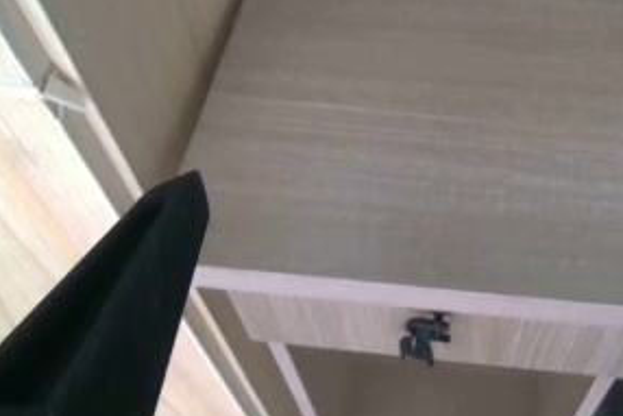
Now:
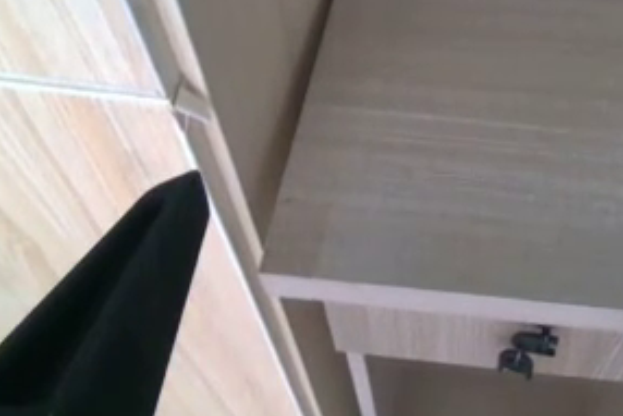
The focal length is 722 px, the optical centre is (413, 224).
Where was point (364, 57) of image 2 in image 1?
[272, 49]
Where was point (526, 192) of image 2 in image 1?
[419, 180]
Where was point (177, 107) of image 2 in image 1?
[47, 96]
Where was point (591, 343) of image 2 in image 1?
[491, 329]
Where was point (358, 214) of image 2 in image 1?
[251, 202]
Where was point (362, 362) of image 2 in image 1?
[285, 352]
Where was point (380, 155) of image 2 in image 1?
[278, 145]
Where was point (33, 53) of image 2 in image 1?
out of view
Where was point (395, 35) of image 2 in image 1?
[304, 27]
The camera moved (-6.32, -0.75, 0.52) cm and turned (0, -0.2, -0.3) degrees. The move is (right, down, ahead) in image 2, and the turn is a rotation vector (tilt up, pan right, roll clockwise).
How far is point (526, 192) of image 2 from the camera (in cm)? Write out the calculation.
Match in image 1: (419, 180)
Lens distortion: small
Corrected for the turn = (419, 180) rotated by (0, 0.2, 0.3) degrees = (422, 180)
Shift in x = 422 - 526 = -104 px
Pixels from centre = 422 - 413 = 9 px
Depth = (focal length × move right - pixels from centre × move ahead) / shift = (722 × (-6.32) - 9 × 0.52) / (-104) = (-4563.04 - 4.68) / (-104) = -4567.72 / (-104) = 43.9 cm
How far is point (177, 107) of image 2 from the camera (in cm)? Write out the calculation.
Match in image 1: (47, 96)
Lens distortion: small
Corrected for the turn = (47, 96) rotated by (0, 0.2, 0.3) degrees = (51, 94)
Shift in x = 51 - 177 = -126 px
Pixels from centre = 51 - 413 = -362 px
Depth = (focal length × move right - pixels from centre × move ahead) / shift = (722 × (-6.32) - (-362) × 0.52) / (-126) = (-4563.04 - (-188.24)) / (-126) = -4374.8 / (-126) = 34.7 cm
